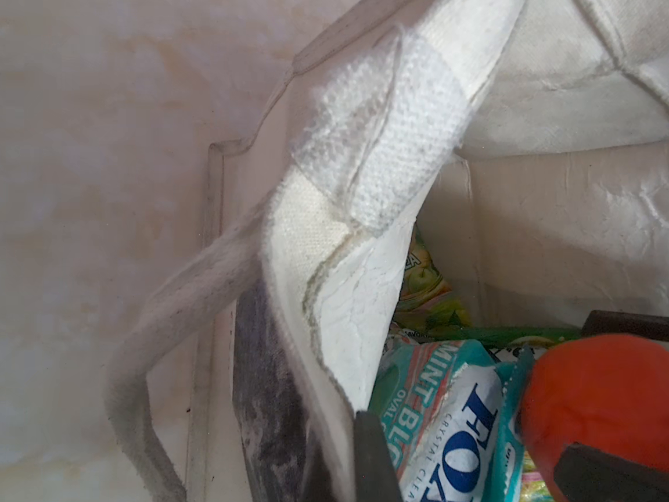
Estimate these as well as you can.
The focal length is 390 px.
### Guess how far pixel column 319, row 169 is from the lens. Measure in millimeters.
78 millimeters

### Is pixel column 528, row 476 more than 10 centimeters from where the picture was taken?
yes

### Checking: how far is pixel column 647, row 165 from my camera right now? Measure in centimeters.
18.0 centimeters

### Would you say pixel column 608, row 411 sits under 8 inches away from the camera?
yes

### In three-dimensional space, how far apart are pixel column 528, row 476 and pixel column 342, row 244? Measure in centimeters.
19.8 centimeters

